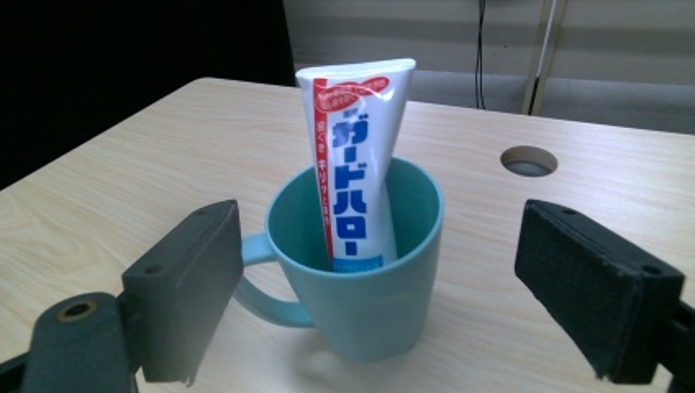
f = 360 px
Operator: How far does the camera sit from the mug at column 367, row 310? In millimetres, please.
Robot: 165 mm
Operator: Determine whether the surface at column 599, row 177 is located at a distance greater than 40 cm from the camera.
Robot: No
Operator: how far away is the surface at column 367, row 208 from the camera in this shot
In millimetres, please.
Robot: 171 mm
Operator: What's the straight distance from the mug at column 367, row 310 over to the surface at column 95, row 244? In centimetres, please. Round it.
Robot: 30 cm
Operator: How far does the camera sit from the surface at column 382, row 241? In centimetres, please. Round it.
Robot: 18 cm
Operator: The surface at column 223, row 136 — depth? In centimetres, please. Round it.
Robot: 45 cm
